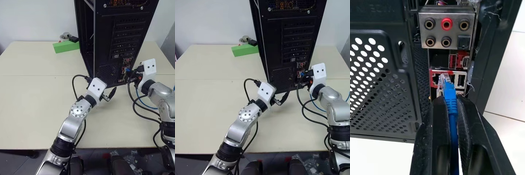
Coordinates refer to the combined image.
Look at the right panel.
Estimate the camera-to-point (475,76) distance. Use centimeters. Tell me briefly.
Roughly 12.4 cm.

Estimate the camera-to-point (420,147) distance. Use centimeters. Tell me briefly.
Roughly 6.0 cm.

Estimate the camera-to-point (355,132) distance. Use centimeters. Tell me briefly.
Roughly 19.8 cm.

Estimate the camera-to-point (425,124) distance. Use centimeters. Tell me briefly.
Roughly 6.8 cm.

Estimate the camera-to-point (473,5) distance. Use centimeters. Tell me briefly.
Roughly 9.8 cm.

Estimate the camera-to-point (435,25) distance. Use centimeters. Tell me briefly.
Roughly 10.0 cm.

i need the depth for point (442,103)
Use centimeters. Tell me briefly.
The camera is 7.7 cm from point (442,103).

